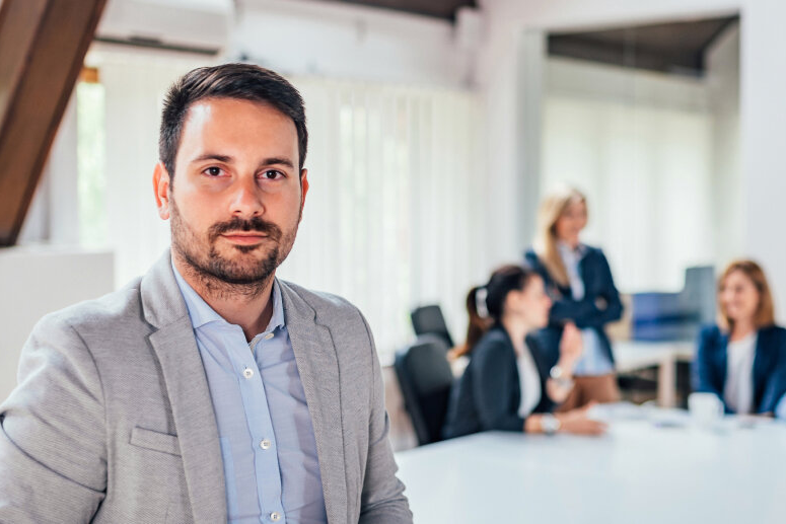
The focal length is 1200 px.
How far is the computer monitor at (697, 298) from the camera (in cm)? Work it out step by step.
Opposite edges: (701, 265), (701, 325)
Real size: about 32.9 cm
Size in the image = 325 - 265 = 60 px
Distance from the camera = focal length * real size / size in the image = 1200 * 32.9 / 60 = 658.0 cm
